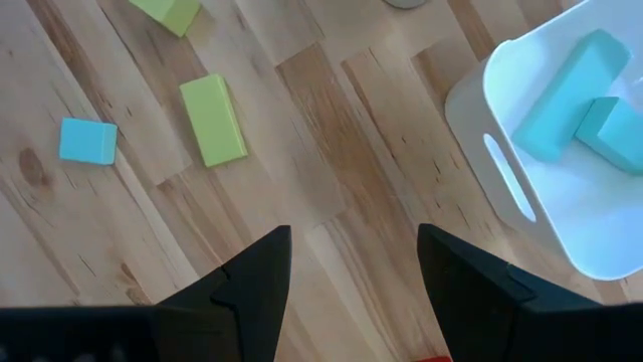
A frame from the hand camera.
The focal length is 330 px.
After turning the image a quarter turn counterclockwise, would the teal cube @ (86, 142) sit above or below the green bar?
below

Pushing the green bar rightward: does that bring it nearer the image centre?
yes

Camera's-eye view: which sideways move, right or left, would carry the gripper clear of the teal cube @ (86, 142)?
right

